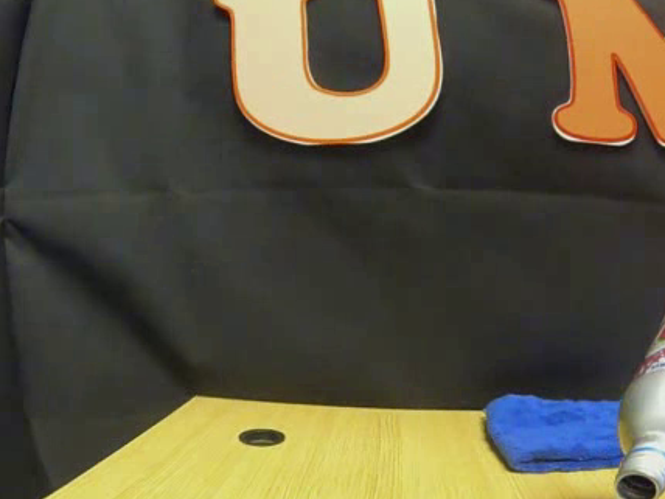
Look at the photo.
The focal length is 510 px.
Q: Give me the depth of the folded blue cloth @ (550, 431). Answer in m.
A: 0.510 meters
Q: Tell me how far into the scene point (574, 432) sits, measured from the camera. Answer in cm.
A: 49.6 centimeters
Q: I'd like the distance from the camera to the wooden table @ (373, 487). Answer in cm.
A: 43.3 centimeters
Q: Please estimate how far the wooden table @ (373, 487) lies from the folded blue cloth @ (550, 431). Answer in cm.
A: 23.4 centimeters
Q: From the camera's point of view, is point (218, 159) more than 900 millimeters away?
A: no
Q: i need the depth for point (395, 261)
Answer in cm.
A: 64.0 centimeters
